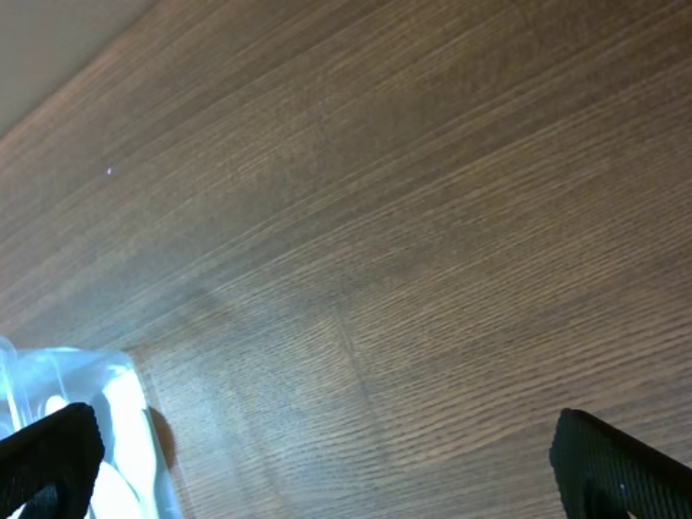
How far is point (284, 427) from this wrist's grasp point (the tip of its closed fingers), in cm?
20.6

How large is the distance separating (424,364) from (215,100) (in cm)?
23.5

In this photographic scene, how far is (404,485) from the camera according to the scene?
0.843ft

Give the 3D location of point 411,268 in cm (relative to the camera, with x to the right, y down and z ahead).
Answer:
(3.7, 0.5, 27.1)

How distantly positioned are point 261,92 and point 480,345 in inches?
8.63

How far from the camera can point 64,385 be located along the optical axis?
347 mm

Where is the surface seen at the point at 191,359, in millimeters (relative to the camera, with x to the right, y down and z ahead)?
(-106, 69, 316)

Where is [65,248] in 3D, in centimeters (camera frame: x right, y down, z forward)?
(-23.1, -0.9, 37.3)

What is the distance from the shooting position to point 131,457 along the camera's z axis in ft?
1.041

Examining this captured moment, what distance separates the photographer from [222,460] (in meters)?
0.298

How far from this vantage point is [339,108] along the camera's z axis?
0.982ft

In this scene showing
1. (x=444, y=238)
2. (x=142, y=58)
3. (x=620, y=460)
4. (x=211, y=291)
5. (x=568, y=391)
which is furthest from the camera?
(x=142, y=58)

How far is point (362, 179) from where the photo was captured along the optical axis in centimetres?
28.8

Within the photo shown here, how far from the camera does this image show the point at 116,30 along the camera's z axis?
377mm

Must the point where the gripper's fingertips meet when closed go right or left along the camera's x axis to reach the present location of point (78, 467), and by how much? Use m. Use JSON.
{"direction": "left", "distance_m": 0.046}

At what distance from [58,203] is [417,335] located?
1.048 ft

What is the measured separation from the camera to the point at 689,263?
0.738ft

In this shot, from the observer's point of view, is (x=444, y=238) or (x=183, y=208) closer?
(x=444, y=238)

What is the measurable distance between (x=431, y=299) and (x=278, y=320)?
0.319ft

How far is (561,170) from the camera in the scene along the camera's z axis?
24.9 cm

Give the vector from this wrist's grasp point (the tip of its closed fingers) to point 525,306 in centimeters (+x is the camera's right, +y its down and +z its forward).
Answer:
(9.8, -1.0, 15.3)

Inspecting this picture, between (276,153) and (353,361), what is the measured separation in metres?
0.145

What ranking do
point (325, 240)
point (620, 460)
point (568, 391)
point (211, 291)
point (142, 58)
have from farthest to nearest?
point (142, 58)
point (211, 291)
point (325, 240)
point (568, 391)
point (620, 460)

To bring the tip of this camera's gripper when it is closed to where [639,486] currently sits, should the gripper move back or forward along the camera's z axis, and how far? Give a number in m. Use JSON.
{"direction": "back", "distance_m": 0.023}

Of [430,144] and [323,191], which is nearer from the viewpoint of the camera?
[430,144]

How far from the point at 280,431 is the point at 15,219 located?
0.313 m

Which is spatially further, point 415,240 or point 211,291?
point 211,291
